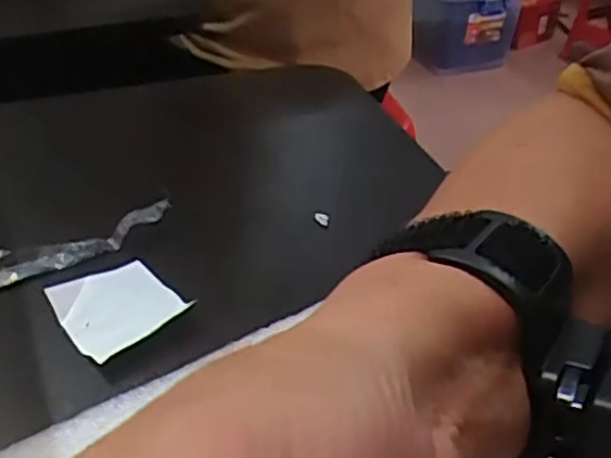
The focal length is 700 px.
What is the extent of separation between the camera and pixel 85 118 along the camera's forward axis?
44.1 centimetres

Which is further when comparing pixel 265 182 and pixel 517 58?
pixel 517 58

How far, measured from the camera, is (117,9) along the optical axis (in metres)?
0.72

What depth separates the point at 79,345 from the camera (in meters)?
0.26

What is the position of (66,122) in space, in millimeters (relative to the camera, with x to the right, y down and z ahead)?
(-149, -67, 438)

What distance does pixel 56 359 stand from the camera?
260 mm

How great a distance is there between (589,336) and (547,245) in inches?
1.05

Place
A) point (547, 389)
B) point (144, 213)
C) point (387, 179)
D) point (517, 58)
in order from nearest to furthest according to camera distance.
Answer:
point (547, 389) < point (144, 213) < point (387, 179) < point (517, 58)

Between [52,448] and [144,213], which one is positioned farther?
[144,213]

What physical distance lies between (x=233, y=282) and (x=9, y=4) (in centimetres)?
47.8

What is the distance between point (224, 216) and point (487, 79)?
205.8cm

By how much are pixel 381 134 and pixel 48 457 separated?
0.851ft

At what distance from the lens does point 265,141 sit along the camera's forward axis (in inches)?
16.97

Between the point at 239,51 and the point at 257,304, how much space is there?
1.763 feet

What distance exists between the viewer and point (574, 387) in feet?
0.58

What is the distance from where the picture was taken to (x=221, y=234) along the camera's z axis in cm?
45.2

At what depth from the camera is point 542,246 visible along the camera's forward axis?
192 mm

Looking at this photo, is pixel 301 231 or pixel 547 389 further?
pixel 301 231

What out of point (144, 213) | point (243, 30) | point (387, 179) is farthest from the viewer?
point (243, 30)

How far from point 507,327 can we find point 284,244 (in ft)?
0.95

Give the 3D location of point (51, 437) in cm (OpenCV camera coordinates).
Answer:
(-8.0, 6.5, 22.1)

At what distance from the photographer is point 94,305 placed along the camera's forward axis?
0.28 m

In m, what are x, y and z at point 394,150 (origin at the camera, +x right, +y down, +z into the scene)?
(0.052, -0.046, 0.409)
